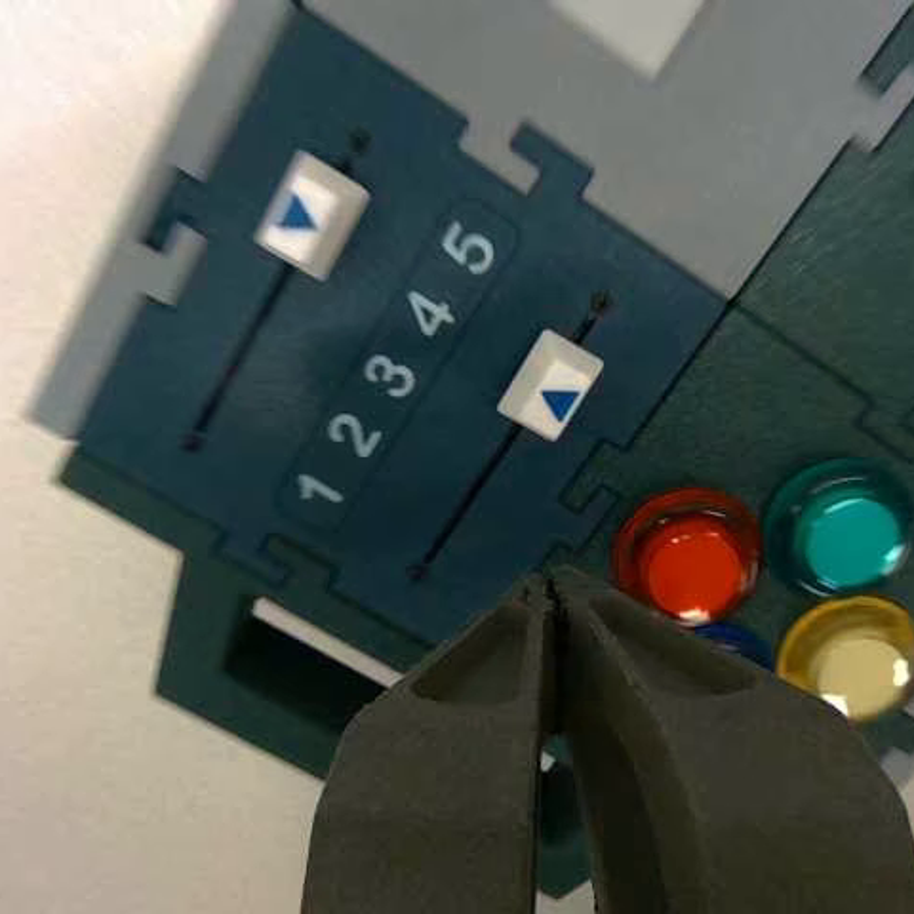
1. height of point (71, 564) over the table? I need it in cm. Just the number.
0.0
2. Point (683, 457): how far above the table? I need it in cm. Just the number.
8.8
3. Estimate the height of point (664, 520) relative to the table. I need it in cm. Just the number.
9.3
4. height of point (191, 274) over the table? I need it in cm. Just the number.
8.8
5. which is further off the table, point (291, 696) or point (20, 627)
point (291, 696)
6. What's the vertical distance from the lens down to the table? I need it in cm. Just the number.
25.4
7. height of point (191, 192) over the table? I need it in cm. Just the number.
8.7
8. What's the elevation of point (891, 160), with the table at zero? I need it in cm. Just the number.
8.8
